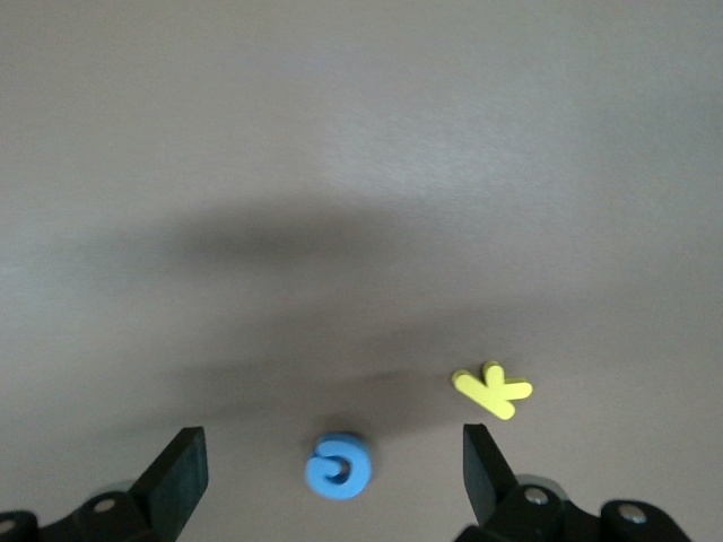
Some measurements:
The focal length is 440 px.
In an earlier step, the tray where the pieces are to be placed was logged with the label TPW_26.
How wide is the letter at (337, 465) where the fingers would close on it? About 3.2 cm.
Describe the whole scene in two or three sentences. Two small pieces, a yellow one shaped like a letter k and a rounded blue one with a curled shape, lie on a plain grey surface. Two black gripper fingers reach in from the bottom corners. Soft shadows and a pale patch of reflected light fall across the surface.
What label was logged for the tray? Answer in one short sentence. The tray was logged with the label TPW_26.
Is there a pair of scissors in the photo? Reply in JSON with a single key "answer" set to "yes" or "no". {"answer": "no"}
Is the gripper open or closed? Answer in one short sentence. The gripper is open.
